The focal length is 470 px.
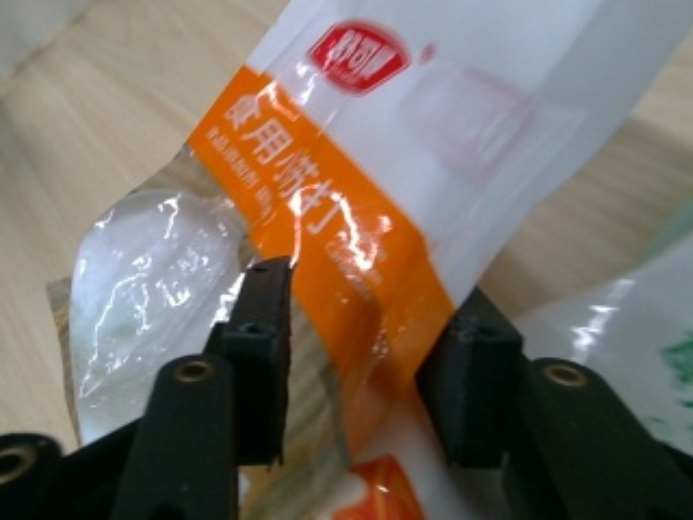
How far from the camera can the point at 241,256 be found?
130 millimetres

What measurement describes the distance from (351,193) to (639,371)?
0.073 m

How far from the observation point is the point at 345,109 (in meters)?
0.134

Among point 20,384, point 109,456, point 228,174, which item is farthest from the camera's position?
point 20,384

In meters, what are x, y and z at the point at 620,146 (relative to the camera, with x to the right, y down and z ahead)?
(0.090, -0.038, 0.163)

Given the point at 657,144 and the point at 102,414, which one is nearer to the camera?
the point at 102,414

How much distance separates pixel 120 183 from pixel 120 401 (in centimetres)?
13.6

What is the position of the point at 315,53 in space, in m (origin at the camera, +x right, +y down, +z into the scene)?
(-0.010, -0.064, 0.146)

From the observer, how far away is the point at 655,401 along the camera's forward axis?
0.097 meters

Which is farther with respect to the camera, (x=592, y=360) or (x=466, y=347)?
(x=592, y=360)

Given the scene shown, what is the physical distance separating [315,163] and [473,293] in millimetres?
64

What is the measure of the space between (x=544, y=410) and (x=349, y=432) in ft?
0.162

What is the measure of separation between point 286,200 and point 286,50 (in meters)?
0.056

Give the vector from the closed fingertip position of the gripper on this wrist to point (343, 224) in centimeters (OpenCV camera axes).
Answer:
(0.0, -1.6, 0.8)

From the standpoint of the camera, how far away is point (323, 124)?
136 millimetres

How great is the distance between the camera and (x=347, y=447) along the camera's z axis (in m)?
0.101

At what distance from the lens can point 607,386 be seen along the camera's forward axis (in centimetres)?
6.8

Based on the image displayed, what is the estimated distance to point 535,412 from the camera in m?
0.063

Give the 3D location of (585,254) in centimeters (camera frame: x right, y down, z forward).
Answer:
(7.4, -0.2, 15.2)

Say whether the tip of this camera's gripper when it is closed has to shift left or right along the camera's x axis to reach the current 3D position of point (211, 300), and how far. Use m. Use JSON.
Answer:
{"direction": "left", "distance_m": 0.034}

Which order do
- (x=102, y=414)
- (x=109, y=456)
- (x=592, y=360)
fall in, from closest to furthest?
(x=109, y=456), (x=592, y=360), (x=102, y=414)

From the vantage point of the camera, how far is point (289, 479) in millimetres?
93

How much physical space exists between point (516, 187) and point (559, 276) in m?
0.061

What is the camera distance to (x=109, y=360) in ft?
0.449

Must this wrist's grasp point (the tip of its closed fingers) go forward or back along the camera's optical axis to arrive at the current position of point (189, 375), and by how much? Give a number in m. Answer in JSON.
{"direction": "back", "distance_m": 0.045}

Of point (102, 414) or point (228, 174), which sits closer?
point (102, 414)

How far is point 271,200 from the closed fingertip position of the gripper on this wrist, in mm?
39
